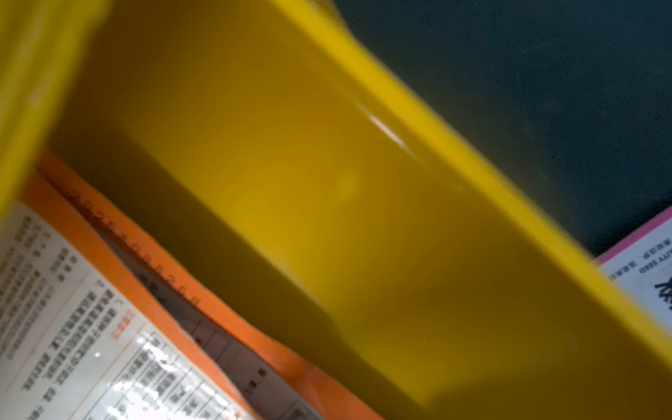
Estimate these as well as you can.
What is the depth value of pixel <103, 260>, in cm? Digits only.
Answer: 9.2
What's the depth to pixel <649, 172>, in cm? Digits only.
Answer: 15.5
Between pixel <641, 57> and pixel <23, 366>, which is nearer the lens?
Answer: pixel <23, 366>
the depth at pixel <29, 290>, in cm? Digits only.
Answer: 9.6
What's the spatial distance between pixel <596, 257> and pixel <641, 57>, in cm? Digits only.
Answer: 6.6
In terms of depth, which comes first from the camera: pixel <596, 257> or pixel <100, 418>?
Answer: pixel <100, 418>
Now find how far pixel <100, 418> is from pixel <23, 366>. Measure in cm. Digits only.
Answer: 2.4
